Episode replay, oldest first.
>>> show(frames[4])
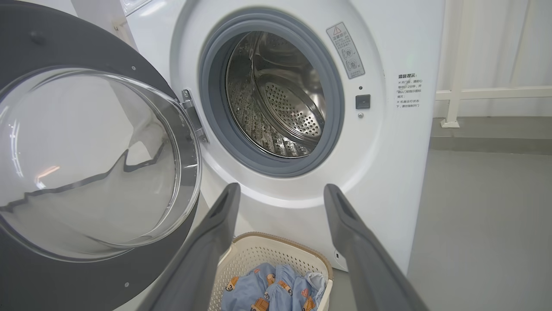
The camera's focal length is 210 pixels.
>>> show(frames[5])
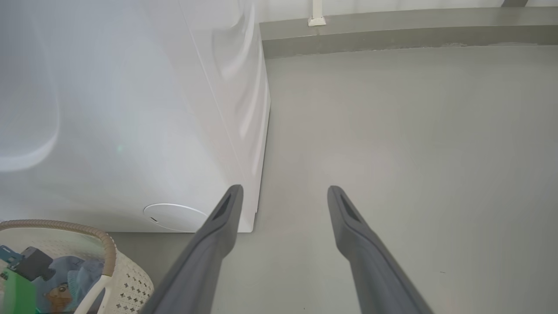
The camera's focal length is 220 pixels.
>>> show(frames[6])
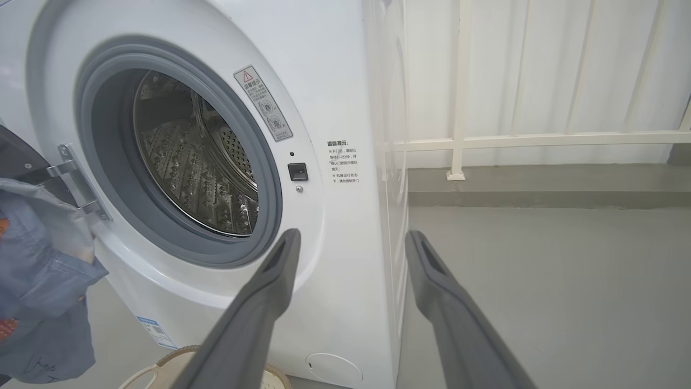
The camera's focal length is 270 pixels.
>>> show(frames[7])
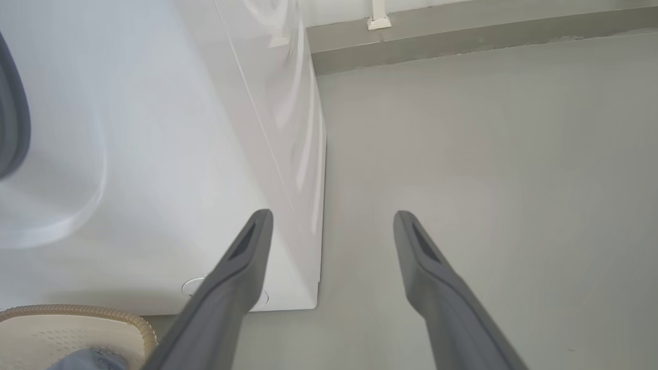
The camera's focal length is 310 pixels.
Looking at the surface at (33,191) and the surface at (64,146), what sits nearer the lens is the surface at (64,146).
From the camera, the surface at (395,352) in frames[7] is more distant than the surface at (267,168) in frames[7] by twelve centimetres.
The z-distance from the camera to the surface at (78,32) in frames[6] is thirty centimetres.
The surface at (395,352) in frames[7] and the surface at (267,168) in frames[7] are thirty centimetres apart.
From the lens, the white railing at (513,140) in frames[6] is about one hundred six centimetres away.
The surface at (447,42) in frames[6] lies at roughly ninety-nine centimetres from the camera.
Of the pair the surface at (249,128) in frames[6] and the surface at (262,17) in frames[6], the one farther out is the surface at (249,128) in frames[6].
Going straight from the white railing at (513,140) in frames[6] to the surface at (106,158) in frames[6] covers one hundred twenty-six centimetres.
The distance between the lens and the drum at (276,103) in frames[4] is eighty-three centimetres.
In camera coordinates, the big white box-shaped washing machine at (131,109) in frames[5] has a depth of nineteen centimetres.
